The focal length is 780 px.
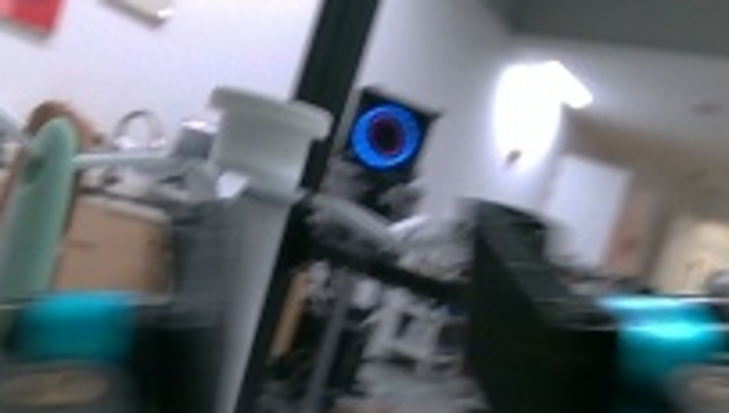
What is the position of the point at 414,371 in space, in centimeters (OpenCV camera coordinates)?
(33.9, 116.3, 552.0)

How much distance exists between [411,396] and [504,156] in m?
2.022

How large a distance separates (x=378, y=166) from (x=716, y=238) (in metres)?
4.848

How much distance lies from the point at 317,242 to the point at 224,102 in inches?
47.17

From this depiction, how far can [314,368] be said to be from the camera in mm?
3532

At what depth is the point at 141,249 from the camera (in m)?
3.041

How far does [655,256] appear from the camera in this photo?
5.548 metres

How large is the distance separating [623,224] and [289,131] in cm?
574.2

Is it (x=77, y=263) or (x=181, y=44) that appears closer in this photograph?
(x=77, y=263)

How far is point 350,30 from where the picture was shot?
55.00 inches

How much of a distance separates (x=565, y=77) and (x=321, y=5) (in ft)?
15.842

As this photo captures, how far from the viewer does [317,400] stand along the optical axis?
353.4 cm

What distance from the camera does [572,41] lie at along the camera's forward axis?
19.395ft

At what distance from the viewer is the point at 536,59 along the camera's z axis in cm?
601.7

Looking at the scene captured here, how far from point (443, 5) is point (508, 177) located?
4.448 feet

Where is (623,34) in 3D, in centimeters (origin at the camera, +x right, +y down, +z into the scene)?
(179.4, -120.8, 575.2)

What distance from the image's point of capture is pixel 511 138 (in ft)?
19.473

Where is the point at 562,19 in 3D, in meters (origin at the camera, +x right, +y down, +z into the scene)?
(1.423, -1.364, 5.950)

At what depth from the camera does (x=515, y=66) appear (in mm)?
6047
